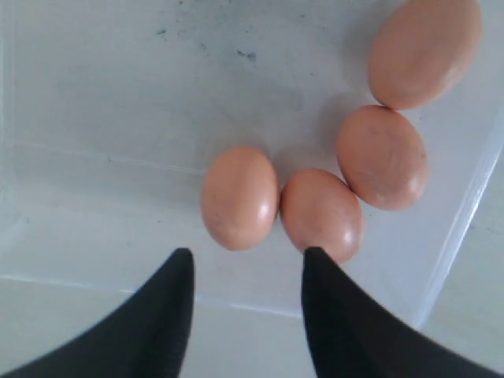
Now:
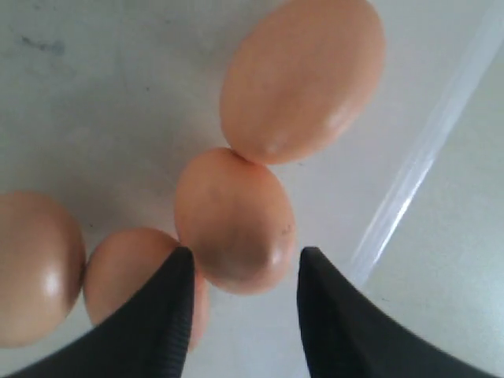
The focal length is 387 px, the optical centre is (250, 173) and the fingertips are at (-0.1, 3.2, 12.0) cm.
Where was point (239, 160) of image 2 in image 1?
[384, 109]
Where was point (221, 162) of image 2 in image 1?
[373, 110]
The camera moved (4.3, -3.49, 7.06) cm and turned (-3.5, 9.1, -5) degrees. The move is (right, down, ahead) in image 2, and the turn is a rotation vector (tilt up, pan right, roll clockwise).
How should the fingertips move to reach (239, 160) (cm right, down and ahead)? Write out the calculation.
Match in image 1: (384, 109)
Lens distortion: small
Without the rotation = (384, 109) rotated by (3.5, -9.1, 5) degrees = (325, 97)
Parallax in x = 325 − 239 = 86 px
Pixels from centre = 325 − 250 = 75 px
Depth = (focal length × move right − pixels from centre × move ahead) / parallax = (387 × 4.3 − 75 × 7.06) / 86 = (1664.1 − 529.5) / 86 = 1134.6 / 86 = 13.2 cm
Right of the camera = (x − centre x) × depth / focal length = (239 − 250) × 13.2 / 387 = -0.4 cm
Down from the camera = (y − centre y) × depth / focal length = (160 − 173) × 13.2 / 387 = -0.4 cm
Offset = (right, down, depth) − fingertips = (-0.4, -0.4, 13.2) − (-0.1, 3.2, 12.0) = (-0.3, -3.6, 1.2) cm
Between the fingers? no
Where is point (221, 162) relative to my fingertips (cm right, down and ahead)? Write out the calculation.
Match in image 1: (373, 110)
Lens distortion: small
Without the rotation = (373, 110) rotated by (3.5, -9.1, 5) degrees = (315, 96)
Parallax in x = 315 − 221 = 94 px
Pixels from centre = 315 − 250 = 65 px
Depth = (focal length × move right − pixels from centre × move ahead) / parallax = (387 × 4.3 − 65 × 7.06) / 94 = (1664.1 − 458.9) / 94 = 1205.2 / 94 = 12.8 cm
Right of the camera = (x − centre x) × depth / focal length = (221 − 250) × 12.8 / 387 = -1.0 cm
Down from the camera = (y − centre y) × depth / focal length = (162 − 173) × 12.8 / 387 = -0.4 cm
Offset = (right, down, depth) − fingertips = (-1.0, -0.4, 12.8) − (-0.1, 3.2, 12.0) = (-0.9, -3.6, 0.8) cm
Between the fingers? no
